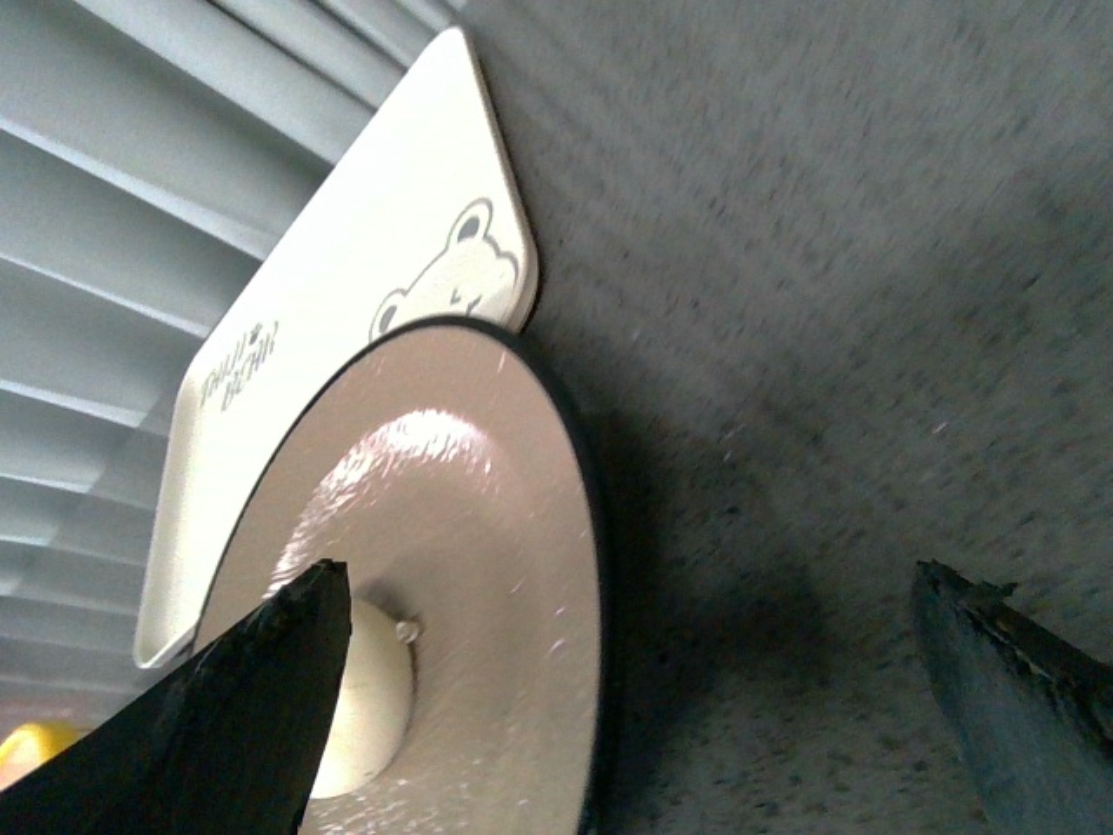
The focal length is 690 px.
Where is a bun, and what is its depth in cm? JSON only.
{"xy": [369, 712], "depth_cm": 19.5}
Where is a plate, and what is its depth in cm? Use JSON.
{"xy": [468, 524], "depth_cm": 21.4}
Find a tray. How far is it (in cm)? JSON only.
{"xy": [348, 331], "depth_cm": 38.2}
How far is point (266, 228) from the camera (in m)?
0.54
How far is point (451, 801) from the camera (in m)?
0.18
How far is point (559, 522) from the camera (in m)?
0.16
